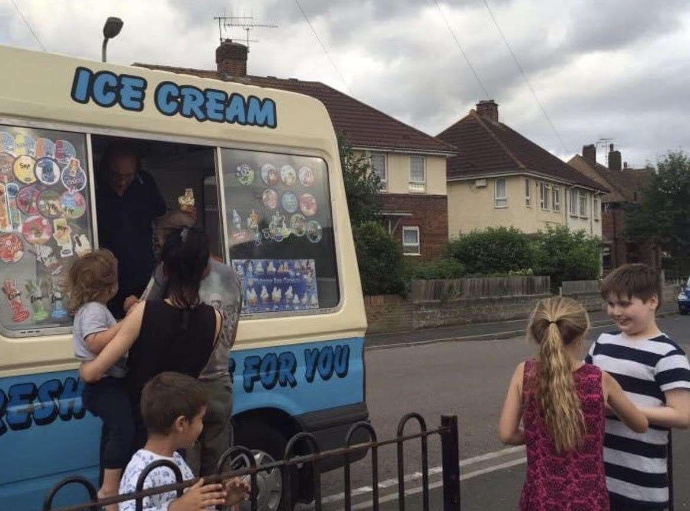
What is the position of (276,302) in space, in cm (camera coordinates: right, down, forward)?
(-41, 28, 505)

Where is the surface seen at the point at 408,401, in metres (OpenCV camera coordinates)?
(0.81, 1.85, 10.69)

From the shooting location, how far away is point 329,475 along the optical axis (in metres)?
6.85

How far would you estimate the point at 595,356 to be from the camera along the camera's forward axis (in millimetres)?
3420

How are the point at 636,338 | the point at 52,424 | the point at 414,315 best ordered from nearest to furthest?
1. the point at 636,338
2. the point at 52,424
3. the point at 414,315

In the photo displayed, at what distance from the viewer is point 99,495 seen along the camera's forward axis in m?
3.94

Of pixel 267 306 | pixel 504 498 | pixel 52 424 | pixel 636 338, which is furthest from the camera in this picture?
pixel 504 498

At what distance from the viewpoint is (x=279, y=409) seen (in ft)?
16.4

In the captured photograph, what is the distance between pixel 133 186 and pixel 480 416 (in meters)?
5.99

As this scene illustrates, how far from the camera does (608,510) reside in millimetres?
3049

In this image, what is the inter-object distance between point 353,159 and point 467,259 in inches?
267

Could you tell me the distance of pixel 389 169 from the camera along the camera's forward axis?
34.5 m

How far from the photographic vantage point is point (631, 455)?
10.8 ft

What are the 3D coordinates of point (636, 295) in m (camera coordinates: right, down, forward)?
(1.13, 0.15, 3.27)

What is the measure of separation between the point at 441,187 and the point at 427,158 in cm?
146

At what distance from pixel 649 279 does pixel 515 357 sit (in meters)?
13.2

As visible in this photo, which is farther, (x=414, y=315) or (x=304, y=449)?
(x=414, y=315)

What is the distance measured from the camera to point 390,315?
2269 cm

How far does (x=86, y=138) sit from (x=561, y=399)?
8.72ft

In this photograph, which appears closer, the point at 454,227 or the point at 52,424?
the point at 52,424

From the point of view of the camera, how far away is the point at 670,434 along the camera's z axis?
354 cm

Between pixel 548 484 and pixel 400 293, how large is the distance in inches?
787

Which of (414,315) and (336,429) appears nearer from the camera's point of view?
(336,429)
